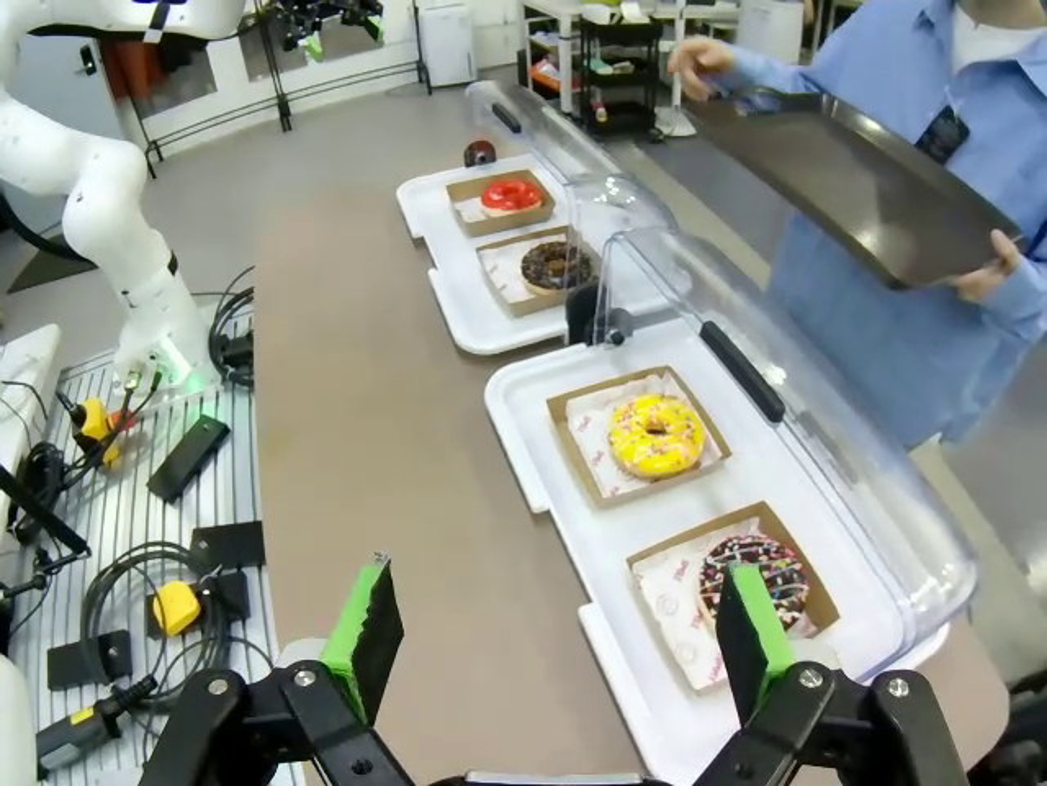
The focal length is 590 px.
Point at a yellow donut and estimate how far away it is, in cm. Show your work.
Location: (656, 429)
Edges: (609, 437), (704, 437)
Span in pixels = 704 - 609 = 95 px
True span ~ 9.2 cm
Distance from the camera = focal length * true span / span in pixels = 590 * 9.2 / 95 = 57.1 cm
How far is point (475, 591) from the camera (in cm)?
49.5
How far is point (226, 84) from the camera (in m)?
3.373
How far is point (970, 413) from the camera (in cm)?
55.2
